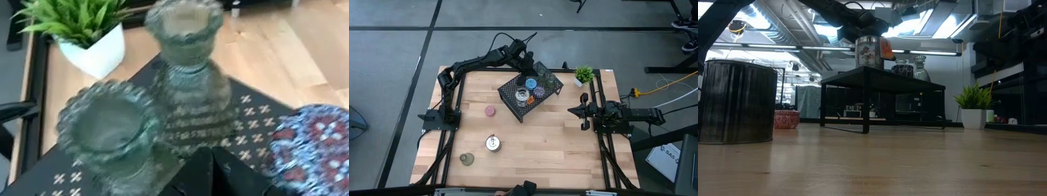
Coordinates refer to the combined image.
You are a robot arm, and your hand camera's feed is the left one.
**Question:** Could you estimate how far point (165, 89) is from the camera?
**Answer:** 18.7 centimeters

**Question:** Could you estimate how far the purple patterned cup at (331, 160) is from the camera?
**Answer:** 15.0 centimeters

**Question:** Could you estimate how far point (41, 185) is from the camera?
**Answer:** 19.8 centimeters

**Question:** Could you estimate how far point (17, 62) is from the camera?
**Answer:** 171.1 centimeters

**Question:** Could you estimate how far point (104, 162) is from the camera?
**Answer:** 10.7 centimeters

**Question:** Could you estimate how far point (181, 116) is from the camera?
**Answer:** 19.2 centimeters

